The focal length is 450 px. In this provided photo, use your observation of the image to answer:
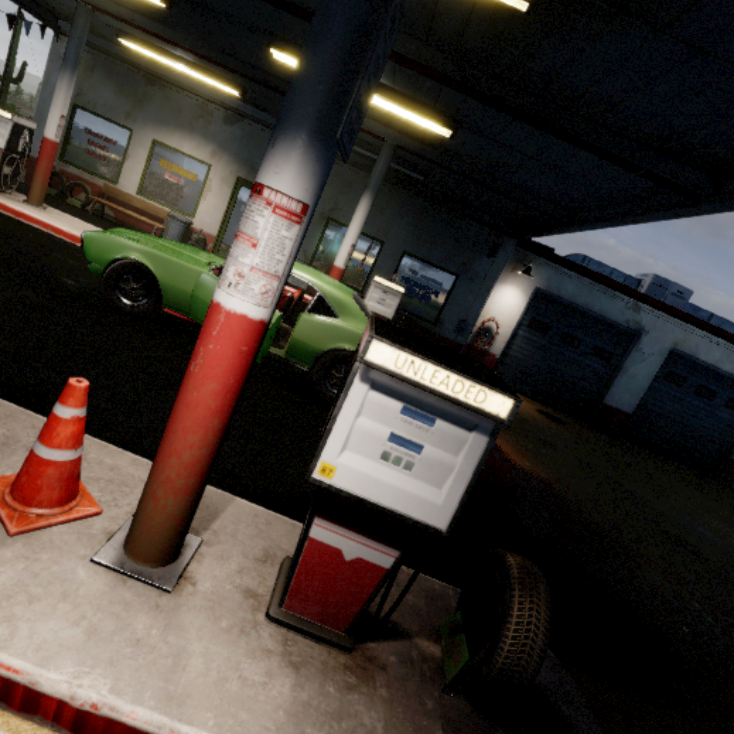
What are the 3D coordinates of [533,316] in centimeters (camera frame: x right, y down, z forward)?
(514, -159, 1407)

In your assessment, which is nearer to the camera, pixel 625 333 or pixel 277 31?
pixel 277 31

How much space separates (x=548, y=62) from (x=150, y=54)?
9.53m

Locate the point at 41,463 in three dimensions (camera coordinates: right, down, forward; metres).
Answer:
(-1.58, 0.46, 2.17)

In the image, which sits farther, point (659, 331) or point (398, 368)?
point (659, 331)

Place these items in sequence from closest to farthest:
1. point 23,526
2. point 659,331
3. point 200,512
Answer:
point 23,526 < point 200,512 < point 659,331

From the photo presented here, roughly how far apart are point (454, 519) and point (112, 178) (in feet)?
46.4

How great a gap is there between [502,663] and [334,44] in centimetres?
268

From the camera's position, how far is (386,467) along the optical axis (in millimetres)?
1992

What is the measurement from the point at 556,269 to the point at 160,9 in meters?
11.5

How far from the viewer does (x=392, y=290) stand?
8916 mm

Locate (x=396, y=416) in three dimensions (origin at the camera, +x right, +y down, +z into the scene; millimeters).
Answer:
(126, 211, 1959)

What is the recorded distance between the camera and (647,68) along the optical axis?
12.2ft

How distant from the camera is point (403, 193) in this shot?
12.3 metres

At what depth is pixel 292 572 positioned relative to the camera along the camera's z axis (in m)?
2.21

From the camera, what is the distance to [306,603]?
2266 millimetres

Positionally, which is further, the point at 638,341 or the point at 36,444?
the point at 638,341

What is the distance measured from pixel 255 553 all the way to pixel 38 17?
1456cm

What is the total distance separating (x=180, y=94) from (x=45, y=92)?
370 centimetres

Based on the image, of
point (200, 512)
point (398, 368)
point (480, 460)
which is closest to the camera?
point (398, 368)

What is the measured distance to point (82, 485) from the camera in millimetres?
2502

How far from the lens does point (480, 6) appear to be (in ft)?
12.6

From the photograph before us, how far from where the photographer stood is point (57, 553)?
2.09 meters
